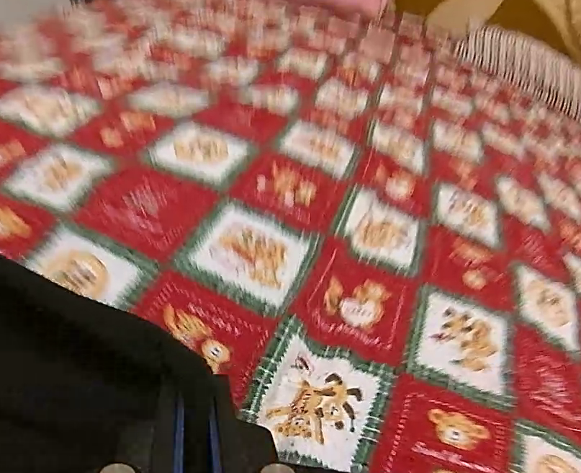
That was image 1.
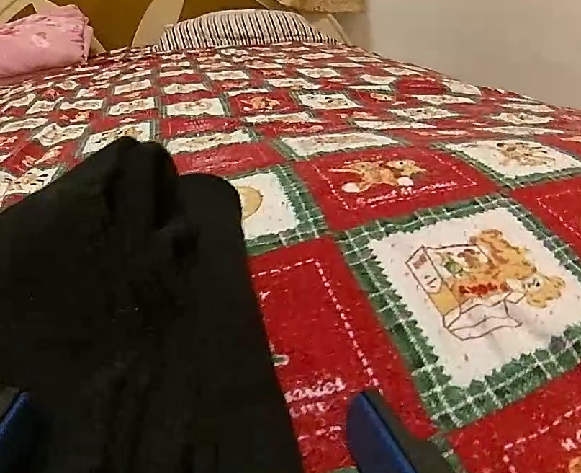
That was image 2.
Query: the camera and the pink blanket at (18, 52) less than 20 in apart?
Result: No.
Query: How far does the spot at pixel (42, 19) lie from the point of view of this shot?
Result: About 52.6 in.
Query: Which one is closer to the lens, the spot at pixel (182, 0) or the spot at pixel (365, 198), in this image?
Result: The spot at pixel (365, 198).
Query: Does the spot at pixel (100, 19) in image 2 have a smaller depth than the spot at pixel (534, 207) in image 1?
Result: No.
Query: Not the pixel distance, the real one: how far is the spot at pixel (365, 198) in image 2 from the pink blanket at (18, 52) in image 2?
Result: About 59.1 in.
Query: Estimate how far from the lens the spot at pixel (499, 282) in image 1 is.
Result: About 14.9 in.
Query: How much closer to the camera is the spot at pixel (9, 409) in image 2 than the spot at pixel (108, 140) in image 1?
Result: 12.7 in.
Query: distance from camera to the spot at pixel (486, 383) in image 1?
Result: About 11.3 in.
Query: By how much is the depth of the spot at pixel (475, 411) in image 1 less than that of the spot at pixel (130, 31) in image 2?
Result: 53.6 in.
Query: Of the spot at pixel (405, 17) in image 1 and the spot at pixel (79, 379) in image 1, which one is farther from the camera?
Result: The spot at pixel (405, 17) in image 1.
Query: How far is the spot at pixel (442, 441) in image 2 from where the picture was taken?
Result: About 4.2 in.
